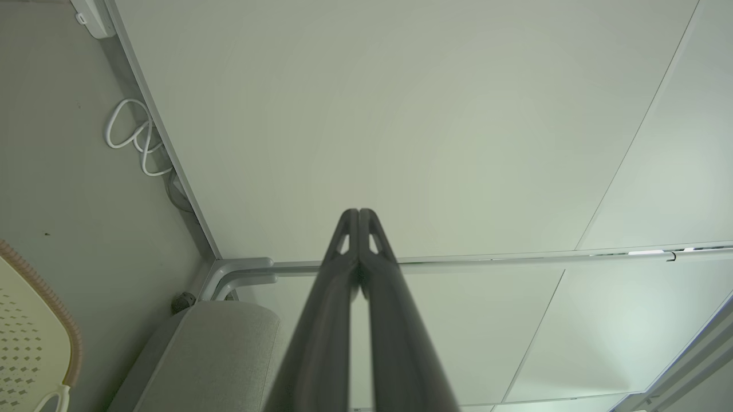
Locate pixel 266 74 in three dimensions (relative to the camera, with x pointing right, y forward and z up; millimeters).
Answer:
(-214, 602, 265)

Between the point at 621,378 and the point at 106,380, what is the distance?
2150 millimetres

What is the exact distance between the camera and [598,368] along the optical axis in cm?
131.4

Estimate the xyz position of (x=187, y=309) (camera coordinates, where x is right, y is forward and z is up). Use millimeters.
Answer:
(-434, 670, -278)

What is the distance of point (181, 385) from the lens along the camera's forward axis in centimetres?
50.8

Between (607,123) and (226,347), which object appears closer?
(226,347)

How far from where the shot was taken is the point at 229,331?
613 millimetres

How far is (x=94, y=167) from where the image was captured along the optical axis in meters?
0.551

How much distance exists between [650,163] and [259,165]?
1.066 meters

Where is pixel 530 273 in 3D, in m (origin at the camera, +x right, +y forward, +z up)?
(0.562, 0.937, -0.262)

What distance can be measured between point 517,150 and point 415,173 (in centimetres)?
26.6

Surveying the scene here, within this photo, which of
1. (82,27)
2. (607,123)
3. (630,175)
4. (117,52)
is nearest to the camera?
(82,27)

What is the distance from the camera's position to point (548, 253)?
919mm

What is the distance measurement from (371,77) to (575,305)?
1113 mm

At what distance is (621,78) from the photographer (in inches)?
24.10

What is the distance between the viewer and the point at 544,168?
743 mm

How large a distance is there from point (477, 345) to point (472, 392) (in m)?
0.469

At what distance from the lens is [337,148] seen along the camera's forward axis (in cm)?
70.2

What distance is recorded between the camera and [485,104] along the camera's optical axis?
64.7 cm

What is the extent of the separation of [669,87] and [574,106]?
0.759ft

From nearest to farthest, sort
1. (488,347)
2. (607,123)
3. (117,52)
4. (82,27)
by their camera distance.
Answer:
(82,27), (117,52), (607,123), (488,347)

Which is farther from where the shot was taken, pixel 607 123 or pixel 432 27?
pixel 607 123

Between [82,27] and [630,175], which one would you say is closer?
[82,27]
